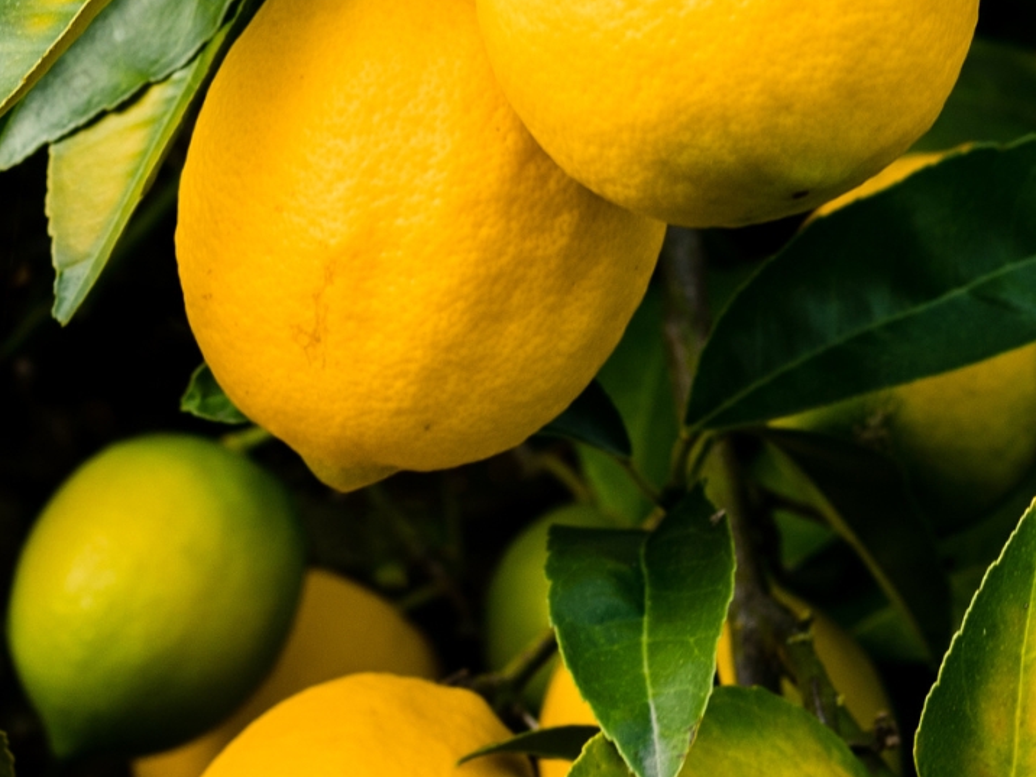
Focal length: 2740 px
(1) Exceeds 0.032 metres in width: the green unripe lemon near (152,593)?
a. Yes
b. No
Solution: a. Yes
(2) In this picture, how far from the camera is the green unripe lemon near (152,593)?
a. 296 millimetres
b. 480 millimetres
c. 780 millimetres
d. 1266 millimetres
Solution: b. 480 millimetres
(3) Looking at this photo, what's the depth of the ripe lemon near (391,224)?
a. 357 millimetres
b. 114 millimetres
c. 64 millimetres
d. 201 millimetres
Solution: a. 357 millimetres
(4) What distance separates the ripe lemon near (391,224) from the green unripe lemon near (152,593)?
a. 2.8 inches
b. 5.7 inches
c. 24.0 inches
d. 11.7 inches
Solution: b. 5.7 inches
